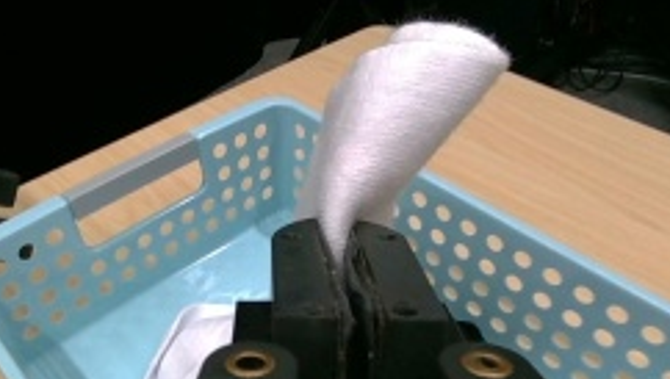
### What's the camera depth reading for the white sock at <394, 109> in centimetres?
9.6 cm

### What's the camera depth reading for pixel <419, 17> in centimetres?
154.5 cm

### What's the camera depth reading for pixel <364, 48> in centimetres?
60.4 cm

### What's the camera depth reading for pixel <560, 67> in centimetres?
177.8 cm

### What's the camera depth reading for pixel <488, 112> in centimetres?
51.4 cm

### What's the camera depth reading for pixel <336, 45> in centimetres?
60.7 cm

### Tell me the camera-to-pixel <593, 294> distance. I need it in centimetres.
26.8 cm

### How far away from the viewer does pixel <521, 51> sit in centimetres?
152.4 cm

